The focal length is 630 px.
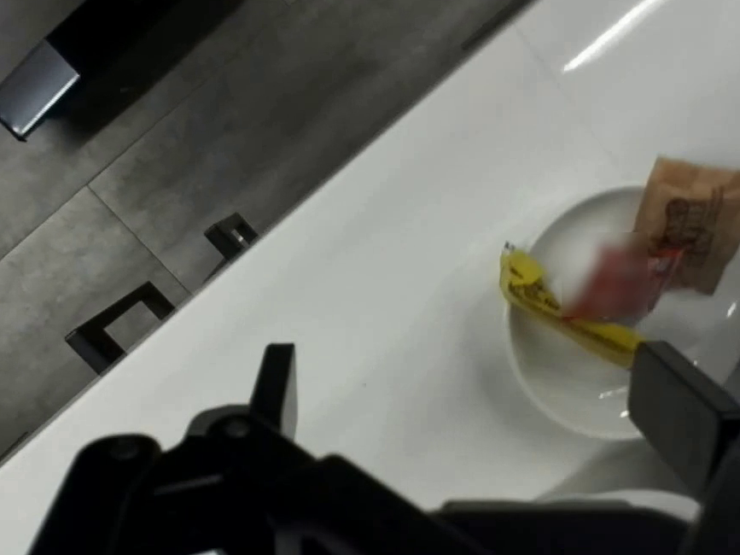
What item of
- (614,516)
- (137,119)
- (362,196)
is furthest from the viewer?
(137,119)

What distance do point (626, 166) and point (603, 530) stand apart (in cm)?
24.2

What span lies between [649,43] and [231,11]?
3.373 feet

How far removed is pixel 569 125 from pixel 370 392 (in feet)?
0.507

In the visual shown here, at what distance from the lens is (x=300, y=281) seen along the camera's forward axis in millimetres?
284

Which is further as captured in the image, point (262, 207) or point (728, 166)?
point (262, 207)

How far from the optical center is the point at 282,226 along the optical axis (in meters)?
0.280

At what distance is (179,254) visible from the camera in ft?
4.046

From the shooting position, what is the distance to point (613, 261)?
25.0 cm

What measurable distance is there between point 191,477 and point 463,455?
8.62 inches

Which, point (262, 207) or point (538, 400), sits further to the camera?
point (262, 207)

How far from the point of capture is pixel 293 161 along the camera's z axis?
122.4 cm

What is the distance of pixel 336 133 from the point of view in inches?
48.20

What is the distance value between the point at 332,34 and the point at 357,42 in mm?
49

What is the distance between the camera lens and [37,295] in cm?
122.4

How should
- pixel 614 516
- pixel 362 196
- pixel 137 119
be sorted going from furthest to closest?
pixel 137 119, pixel 362 196, pixel 614 516

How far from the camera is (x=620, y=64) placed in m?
0.292

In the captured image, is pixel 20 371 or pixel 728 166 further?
pixel 20 371

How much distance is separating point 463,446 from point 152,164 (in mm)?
1048

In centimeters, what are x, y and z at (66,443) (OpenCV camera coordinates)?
(-13.8, 7.6, 27.9)

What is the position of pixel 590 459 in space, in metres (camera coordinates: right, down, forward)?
(0.110, 0.092, 0.318)

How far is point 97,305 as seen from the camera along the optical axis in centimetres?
123.8

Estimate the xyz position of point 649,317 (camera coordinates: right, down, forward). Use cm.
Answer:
(13.3, 1.9, 30.3)
